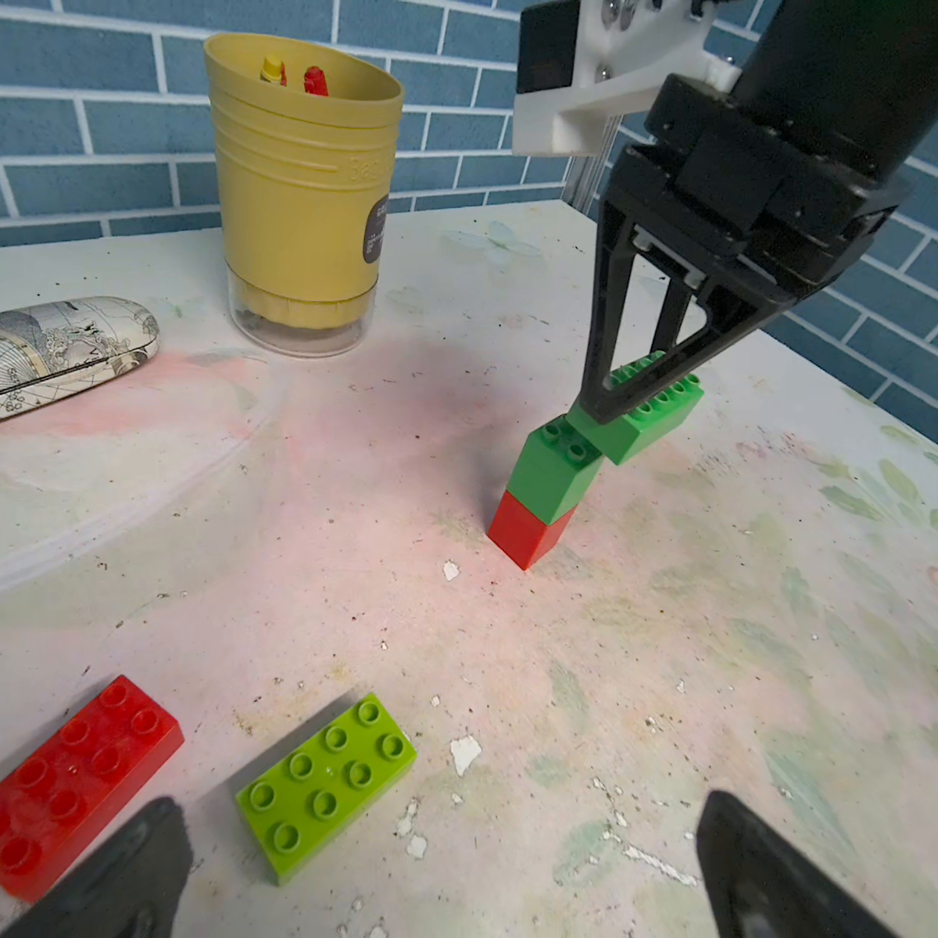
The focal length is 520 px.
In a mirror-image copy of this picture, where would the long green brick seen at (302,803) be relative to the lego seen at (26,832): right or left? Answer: left
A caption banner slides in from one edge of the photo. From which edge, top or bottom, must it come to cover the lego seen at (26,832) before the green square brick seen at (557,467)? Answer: bottom
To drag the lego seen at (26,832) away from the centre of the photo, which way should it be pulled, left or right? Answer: left
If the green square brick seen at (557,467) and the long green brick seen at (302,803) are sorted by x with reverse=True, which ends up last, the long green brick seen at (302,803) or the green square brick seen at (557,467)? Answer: the long green brick
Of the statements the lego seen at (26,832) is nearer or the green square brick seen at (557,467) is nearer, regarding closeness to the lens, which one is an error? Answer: the green square brick is nearer
